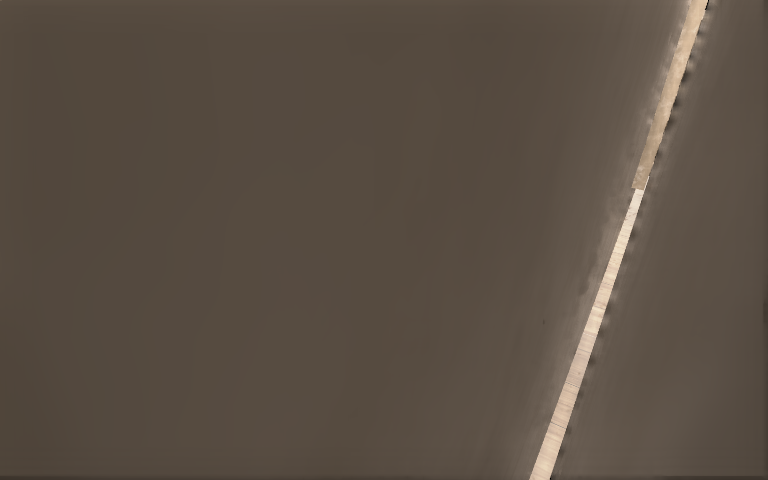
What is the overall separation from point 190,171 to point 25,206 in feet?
0.072

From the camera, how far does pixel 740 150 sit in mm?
102

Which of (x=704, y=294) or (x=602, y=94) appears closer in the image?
(x=704, y=294)

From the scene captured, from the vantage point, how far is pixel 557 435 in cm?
225.8

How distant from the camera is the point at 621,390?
18.6 centimetres

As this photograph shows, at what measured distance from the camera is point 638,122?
1223 mm

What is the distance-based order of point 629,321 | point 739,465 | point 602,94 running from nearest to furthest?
1. point 739,465
2. point 629,321
3. point 602,94

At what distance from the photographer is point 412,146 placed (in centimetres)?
13.5

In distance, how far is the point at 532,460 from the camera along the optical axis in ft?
5.649

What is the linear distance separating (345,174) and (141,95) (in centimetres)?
5.2

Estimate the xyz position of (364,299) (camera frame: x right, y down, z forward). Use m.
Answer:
(-0.005, 0.016, 0.137)

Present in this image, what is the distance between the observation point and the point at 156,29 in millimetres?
61

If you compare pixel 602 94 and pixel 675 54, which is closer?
pixel 602 94

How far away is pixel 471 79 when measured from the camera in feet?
0.522

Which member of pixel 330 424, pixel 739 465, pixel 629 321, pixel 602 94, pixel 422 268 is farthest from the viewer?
pixel 602 94

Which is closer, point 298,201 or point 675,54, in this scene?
point 298,201

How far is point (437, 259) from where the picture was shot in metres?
0.182

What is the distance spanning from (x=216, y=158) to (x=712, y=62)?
0.351 metres

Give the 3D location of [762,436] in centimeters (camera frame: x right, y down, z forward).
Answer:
(3.1, 1.6, 4.2)

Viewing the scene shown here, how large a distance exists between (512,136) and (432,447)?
16.2 centimetres

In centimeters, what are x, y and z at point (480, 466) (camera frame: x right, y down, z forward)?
(8.9, 21.0, 47.9)

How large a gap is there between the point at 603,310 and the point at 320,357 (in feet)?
10.475

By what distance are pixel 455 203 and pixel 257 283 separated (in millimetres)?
102
